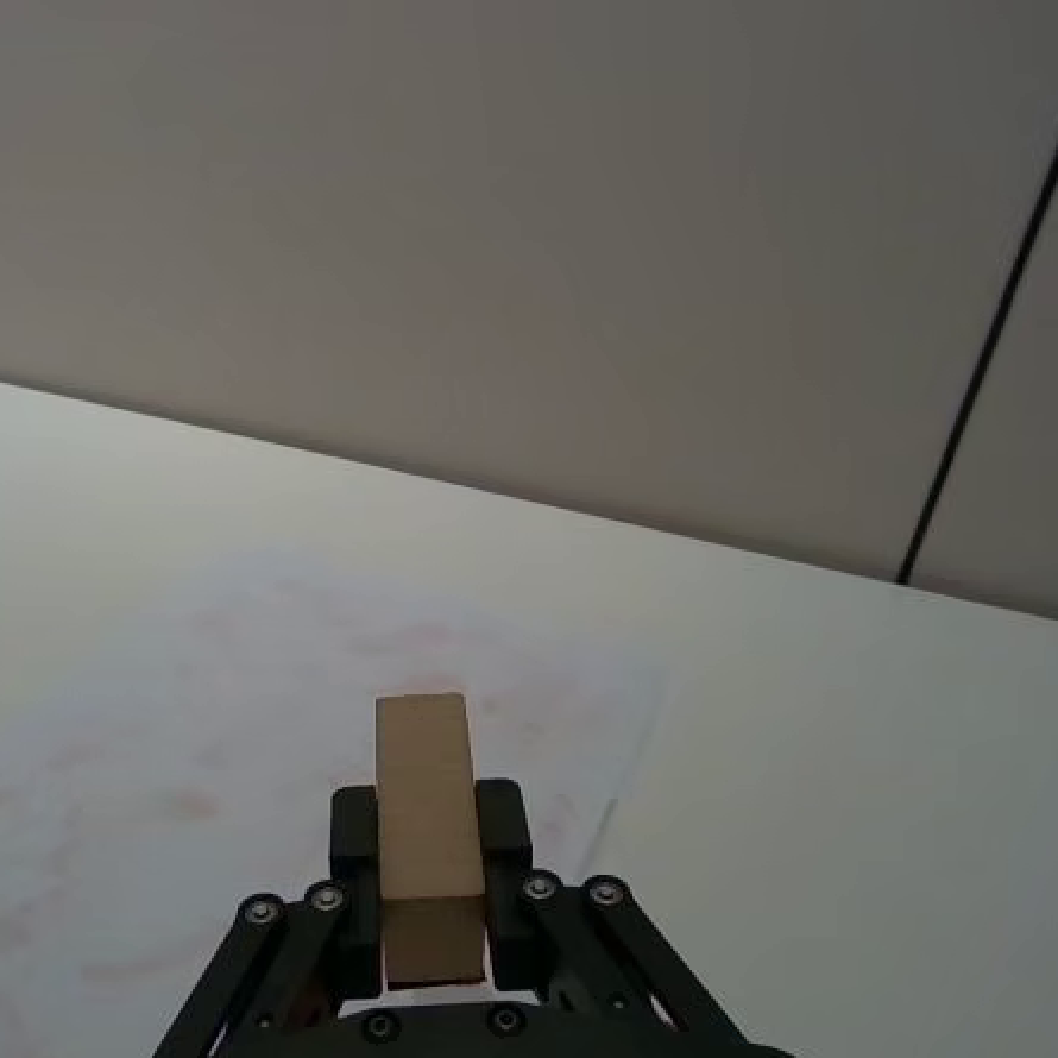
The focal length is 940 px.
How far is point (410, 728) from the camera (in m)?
0.18
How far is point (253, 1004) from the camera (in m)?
0.13
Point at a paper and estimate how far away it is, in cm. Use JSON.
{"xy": [120, 783], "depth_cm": 31.0}
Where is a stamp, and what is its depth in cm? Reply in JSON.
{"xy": [429, 821], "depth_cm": 16.7}
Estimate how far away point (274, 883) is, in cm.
27.9
